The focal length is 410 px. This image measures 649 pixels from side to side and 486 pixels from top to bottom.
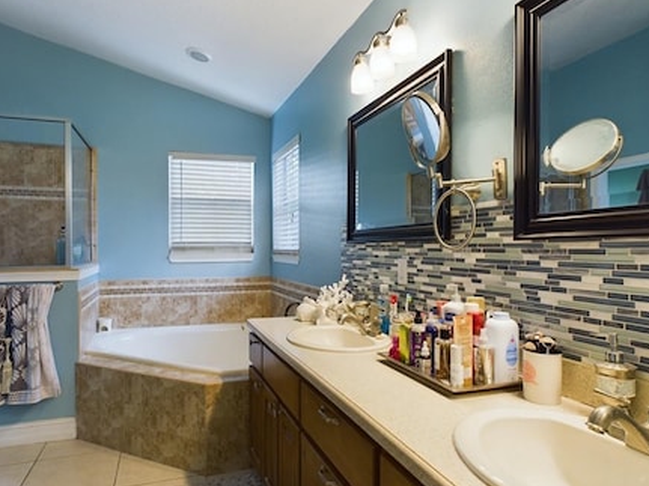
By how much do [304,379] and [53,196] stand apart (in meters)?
2.79

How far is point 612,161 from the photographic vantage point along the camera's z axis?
0.95 m

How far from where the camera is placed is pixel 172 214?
354 centimetres

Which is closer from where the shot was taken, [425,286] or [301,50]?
[425,286]

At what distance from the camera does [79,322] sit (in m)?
2.57

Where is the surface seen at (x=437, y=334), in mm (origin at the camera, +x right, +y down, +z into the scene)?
(317, 258, 1213)

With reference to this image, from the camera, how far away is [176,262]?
11.6ft

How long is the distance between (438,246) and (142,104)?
2987mm

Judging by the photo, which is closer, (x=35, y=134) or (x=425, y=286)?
(x=425, y=286)

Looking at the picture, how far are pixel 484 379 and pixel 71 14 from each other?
10.7 ft

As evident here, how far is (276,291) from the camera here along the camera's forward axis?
11.9 feet

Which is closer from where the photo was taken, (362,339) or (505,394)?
(505,394)

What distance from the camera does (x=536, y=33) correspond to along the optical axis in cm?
113

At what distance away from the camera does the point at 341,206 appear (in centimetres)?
238

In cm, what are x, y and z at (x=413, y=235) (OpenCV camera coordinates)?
(35, -4, 169)

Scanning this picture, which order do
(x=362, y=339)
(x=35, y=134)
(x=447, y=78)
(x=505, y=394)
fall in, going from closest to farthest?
(x=505, y=394) → (x=447, y=78) → (x=362, y=339) → (x=35, y=134)

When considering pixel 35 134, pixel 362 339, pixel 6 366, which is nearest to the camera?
pixel 362 339

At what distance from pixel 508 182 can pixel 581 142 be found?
24cm

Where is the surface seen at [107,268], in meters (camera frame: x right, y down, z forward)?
(-1.82, 0.21, 3.35)

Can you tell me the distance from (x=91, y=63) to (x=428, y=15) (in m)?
2.97

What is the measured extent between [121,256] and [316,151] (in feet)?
6.38

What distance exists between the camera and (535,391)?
3.40 ft

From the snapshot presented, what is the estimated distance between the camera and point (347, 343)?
6.10 feet
